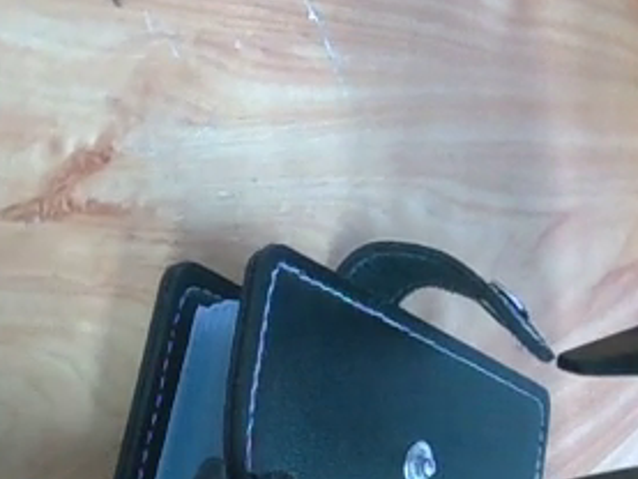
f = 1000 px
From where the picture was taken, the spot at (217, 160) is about 6.8 inches away.
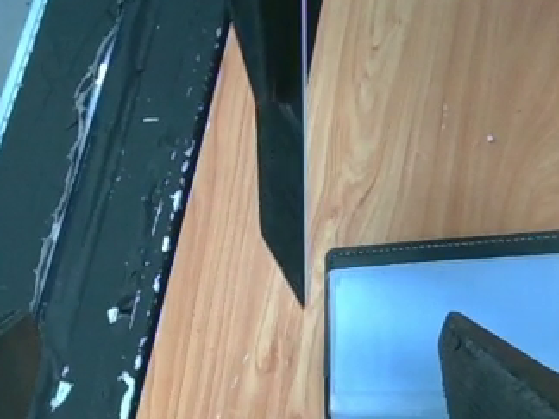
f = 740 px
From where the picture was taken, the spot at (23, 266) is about 14.8 inches away.
